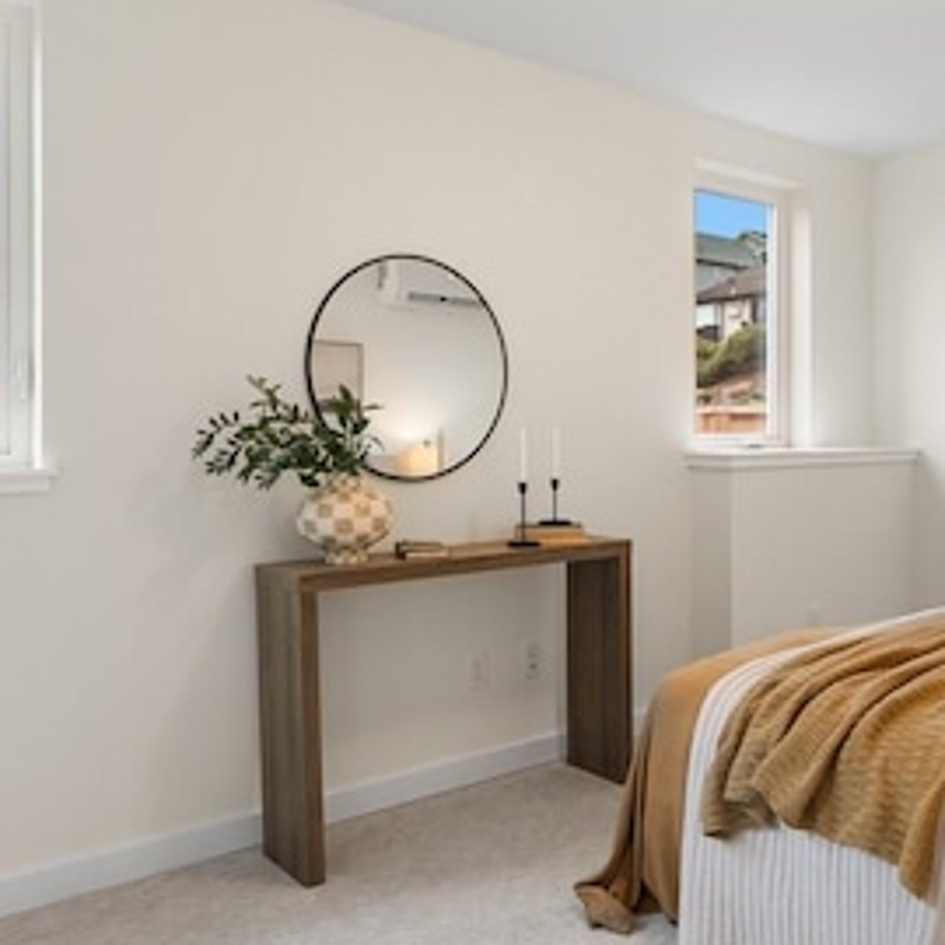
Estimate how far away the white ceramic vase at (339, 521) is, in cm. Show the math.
Edges: (296, 521), (393, 521)
Actual size ~ 26.4 cm
Size in the image = 393 - 296 = 97 px
Focal length ~ 1120 px
Distance from the camera = focal length * actual size / size in the image = 1120 * 26.4 / 97 = 304.8 cm
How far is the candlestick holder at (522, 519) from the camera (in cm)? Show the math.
Edges: (517, 479), (529, 548)
Actual size ~ 23.1 cm
Size in the image = sqrt((529 - 517)**2 + (548 - 479)**2) = 70 px
Distance from the camera = focal length * actual size / size in the image = 1120 * 23.1 / 70 = 369.6 cm
